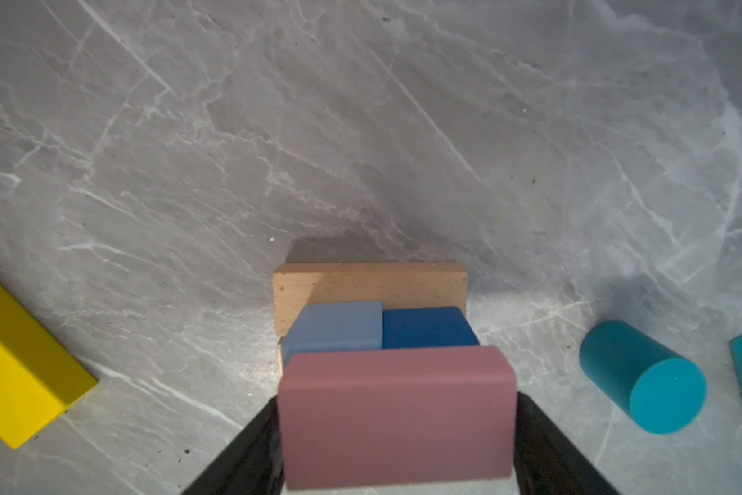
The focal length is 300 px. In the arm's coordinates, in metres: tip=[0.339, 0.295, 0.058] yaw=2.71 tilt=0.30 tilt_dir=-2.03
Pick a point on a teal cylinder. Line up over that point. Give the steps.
Teal cylinder: at (649, 379)
Spot straight below the gripper: (397, 410)
Error right in the image ≈ 0.093 m
Error up in the image ≈ 0.000 m
Image right, in the arm's axes = (cos(yaw), sin(yaw)) = (cos(2.71), sin(2.71)) = (-0.908, 0.418)
Image up, in the arm's axes = (-sin(yaw), cos(yaw)) = (-0.418, -0.908)
Move = error right × image right + error up × image up = 0.093 × (-0.908, 0.418) + 0.000 × (-0.418, -0.908) = (-0.084, 0.039) m
Target = tip + move = (0.339, 0.295) + (-0.084, 0.039) = (0.255, 0.334) m
Length of the move = √((-0.084)² + 0.039²) = 0.093 m
Lined up to begin with (within 0.02 m)? 0.093 ≥ 0.02, so no
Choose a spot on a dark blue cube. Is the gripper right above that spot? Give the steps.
Dark blue cube: at (432, 327)
Spot straight below the gripper: (397, 410)
Error right in the image ≈ 0.012 m
Error up in the image ≈ 0.020 m
Image right, in the arm's axes = (cos(yaw), sin(yaw)) = (cos(2.71), sin(2.71)) = (-0.908, 0.418)
Image up, in the arm's axes = (-sin(yaw), cos(yaw)) = (-0.418, -0.908)
Move = error right × image right + error up × image up = 0.012 × (-0.908, 0.418) + 0.020 × (-0.418, -0.908) = (-0.019, -0.013) m
Target = tip + move = (0.339, 0.295) + (-0.019, -0.013) = (0.320, 0.282) m
Length of the move = √((-0.019)² + (-0.013)²) = 0.023 m
Lined up (within 0.02 m)? 0.023 ≥ 0.02, so no
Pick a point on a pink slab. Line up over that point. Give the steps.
Pink slab: at (402, 415)
Spot straight below the gripper: (397, 410)
Error right in the image ≈ 0.001 m
Error up in the image ≈ 0.013 m
Image right, in the arm's axes = (cos(yaw), sin(yaw)) = (cos(2.71), sin(2.71)) = (-0.908, 0.418)
Image up, in the arm's axes = (-sin(yaw), cos(yaw)) = (-0.418, -0.908)
Move = error right × image right + error up × image up = 0.001 × (-0.908, 0.418) + 0.013 × (-0.418, -0.908) = (-0.006, -0.011) m
Target = tip + move = (0.339, 0.295) + (-0.006, -0.011) = (0.333, 0.284) m
Length of the move = √((-0.006)² + (-0.011)²) = 0.013 m
Lined up to begin with (within 0.02 m)? 0.013 < 0.02, so yes
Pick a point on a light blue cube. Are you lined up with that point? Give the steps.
Light blue cube: at (330, 327)
Spot straight below the gripper: (397, 410)
Error right in the image ≈ -0.021 m
Error up in the image ≈ 0.022 m
Image right, in the arm's axes = (cos(yaw), sin(yaw)) = (cos(2.71), sin(2.71)) = (-0.908, 0.418)
Image up, in the arm's axes = (-sin(yaw), cos(yaw)) = (-0.418, -0.908)
Move = error right × image right + error up × image up = -0.021 × (-0.908, 0.418) + 0.022 × (-0.418, -0.908) = (0.010, -0.029) m
Target = tip + move = (0.339, 0.295) + (0.010, -0.029) = (0.349, 0.266) m
Length of the move = √(0.010² + (-0.029)²) = 0.031 m
Lined up (within 0.02 m)? 0.031 ≥ 0.02, so no
